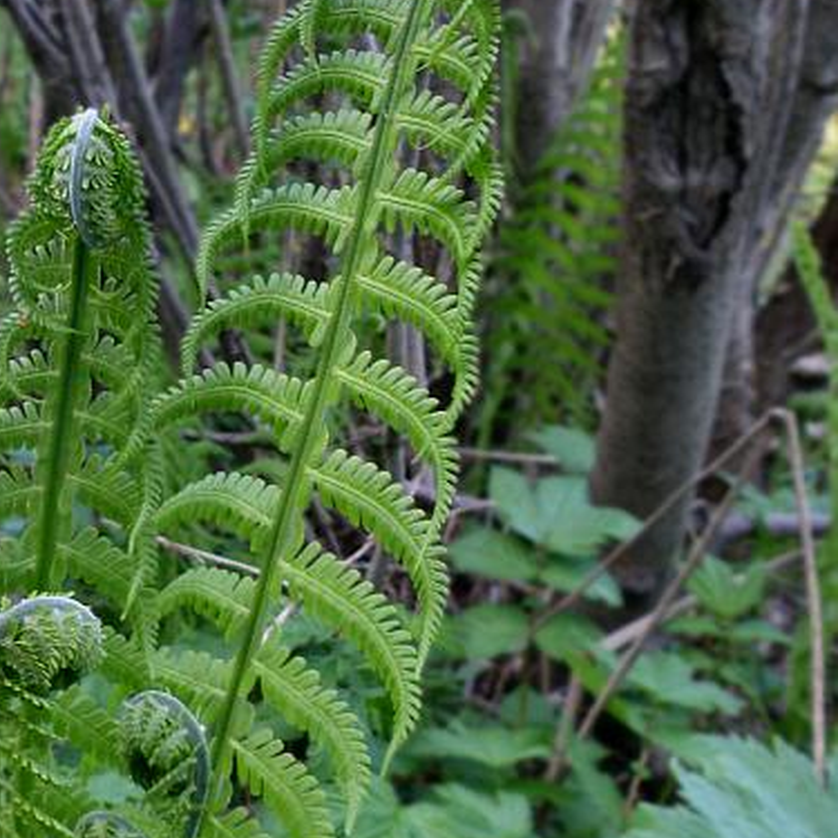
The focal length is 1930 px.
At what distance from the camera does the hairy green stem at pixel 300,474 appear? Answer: The hairy green stem at pixel 300,474 sits about 81.0cm away.
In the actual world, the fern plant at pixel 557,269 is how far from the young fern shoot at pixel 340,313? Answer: ~128.6cm
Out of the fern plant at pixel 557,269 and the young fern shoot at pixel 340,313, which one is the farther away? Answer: The fern plant is deeper.
